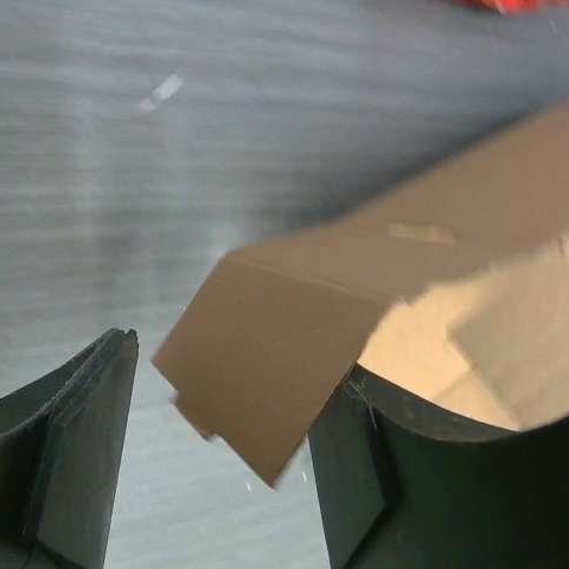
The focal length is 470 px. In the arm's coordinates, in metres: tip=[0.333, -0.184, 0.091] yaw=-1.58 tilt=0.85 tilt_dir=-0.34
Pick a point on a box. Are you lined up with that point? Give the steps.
Box: at (276, 319)
Where the gripper would land if lowered vertically: (215, 344)
Error right in the picture ≈ 0.009 m
Error up in the picture ≈ 0.011 m
Picture right, in the arm's axes = (cos(yaw), sin(yaw)) = (cos(-1.58), sin(-1.58)) = (-0.009, -1.000)
Picture up, in the arm's axes = (-sin(yaw), cos(yaw)) = (1.000, -0.009)
Move = error right × picture right + error up × picture up = 0.009 × (-0.009, -1.000) + 0.011 × (1.000, -0.009) = (0.011, -0.009) m
Target = tip + move = (0.333, -0.184) + (0.011, -0.009) = (0.344, -0.193) m
Length of the move = √(0.011² + (-0.009)²) = 0.014 m
Lined up (within 0.02 m)? 0.014 < 0.02, so yes
